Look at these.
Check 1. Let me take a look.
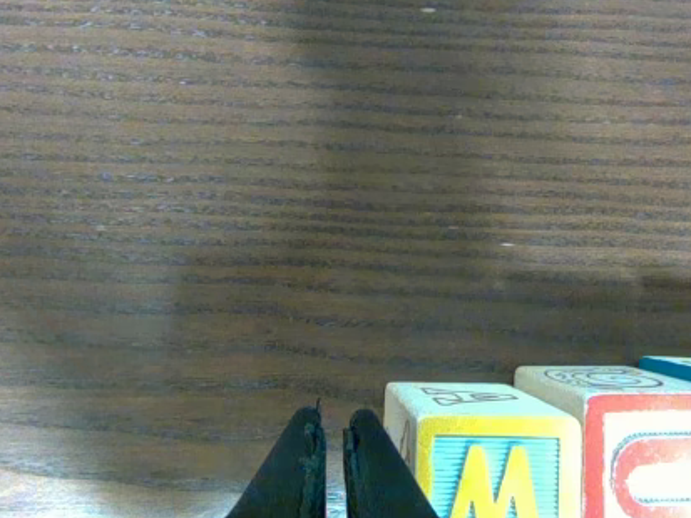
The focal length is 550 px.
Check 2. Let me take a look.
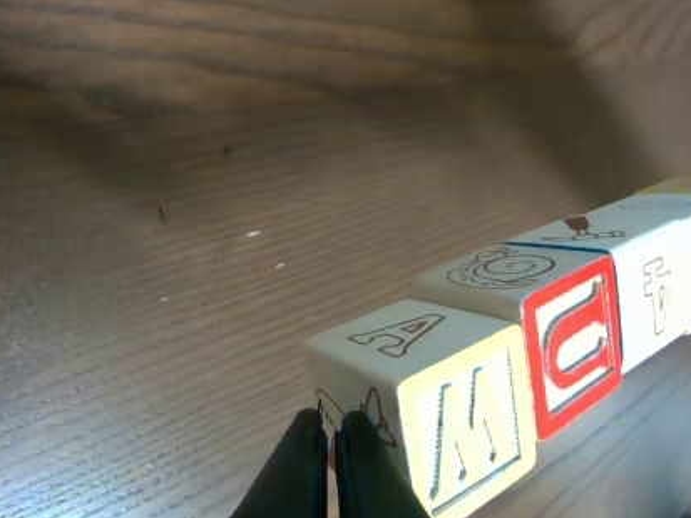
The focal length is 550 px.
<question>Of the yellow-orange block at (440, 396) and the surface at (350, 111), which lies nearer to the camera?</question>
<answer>The yellow-orange block at (440, 396).</answer>
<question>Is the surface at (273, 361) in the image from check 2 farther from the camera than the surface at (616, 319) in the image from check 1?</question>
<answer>Yep.</answer>
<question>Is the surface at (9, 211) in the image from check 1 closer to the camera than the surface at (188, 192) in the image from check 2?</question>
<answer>Yep.</answer>
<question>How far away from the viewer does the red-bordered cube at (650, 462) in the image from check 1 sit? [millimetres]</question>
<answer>95 mm.</answer>
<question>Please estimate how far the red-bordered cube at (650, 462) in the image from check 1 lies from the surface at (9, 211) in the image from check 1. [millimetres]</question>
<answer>134 mm.</answer>
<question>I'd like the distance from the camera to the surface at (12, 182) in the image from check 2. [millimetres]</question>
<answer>174 mm.</answer>
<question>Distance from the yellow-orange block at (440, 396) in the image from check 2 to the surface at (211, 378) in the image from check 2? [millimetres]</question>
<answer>143 mm.</answer>
